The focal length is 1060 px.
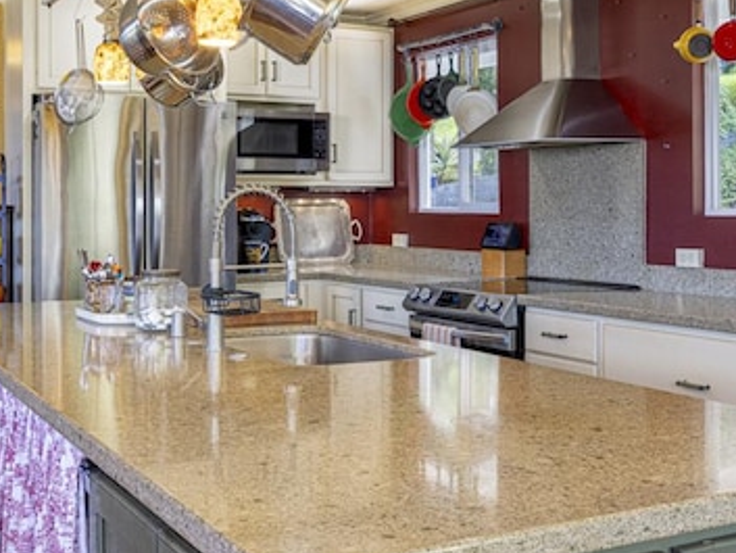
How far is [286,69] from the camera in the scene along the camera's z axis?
5673mm

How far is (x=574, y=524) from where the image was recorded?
1213 millimetres

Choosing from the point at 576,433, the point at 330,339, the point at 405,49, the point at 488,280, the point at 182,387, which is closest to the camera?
the point at 576,433

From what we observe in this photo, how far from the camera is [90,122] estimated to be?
15.7ft

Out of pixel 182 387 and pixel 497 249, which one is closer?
pixel 182 387

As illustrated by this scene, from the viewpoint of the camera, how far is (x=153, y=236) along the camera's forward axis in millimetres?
4908

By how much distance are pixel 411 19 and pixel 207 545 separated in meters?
4.95

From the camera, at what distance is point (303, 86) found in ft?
18.8

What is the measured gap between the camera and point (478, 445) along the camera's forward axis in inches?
62.8

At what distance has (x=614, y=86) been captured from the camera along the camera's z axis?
4.44m

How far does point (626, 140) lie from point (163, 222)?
213cm

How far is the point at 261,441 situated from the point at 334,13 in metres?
1.08

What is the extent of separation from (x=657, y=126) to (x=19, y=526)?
300 centimetres

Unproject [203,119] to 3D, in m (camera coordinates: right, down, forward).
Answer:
(-0.79, -0.75, 5.02)

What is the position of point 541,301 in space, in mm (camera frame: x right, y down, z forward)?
(643, 92, 3944)

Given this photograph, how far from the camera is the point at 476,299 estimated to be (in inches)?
166

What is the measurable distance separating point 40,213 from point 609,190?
2.52 metres

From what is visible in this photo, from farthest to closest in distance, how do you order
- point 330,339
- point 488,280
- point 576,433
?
point 488,280 > point 330,339 > point 576,433

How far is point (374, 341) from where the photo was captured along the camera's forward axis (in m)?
2.82

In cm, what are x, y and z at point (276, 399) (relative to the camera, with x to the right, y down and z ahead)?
(-17, 23, 198)

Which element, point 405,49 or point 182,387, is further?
point 405,49

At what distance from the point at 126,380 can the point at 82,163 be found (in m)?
2.84

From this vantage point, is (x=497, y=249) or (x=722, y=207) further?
(x=497, y=249)
